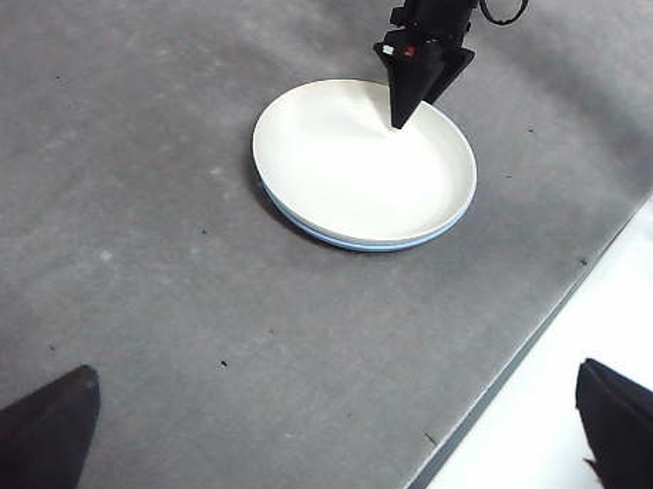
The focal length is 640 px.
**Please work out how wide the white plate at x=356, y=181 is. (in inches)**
Somewhere near 8.0in.

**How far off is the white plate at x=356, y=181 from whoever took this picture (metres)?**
Estimated at 0.586m.

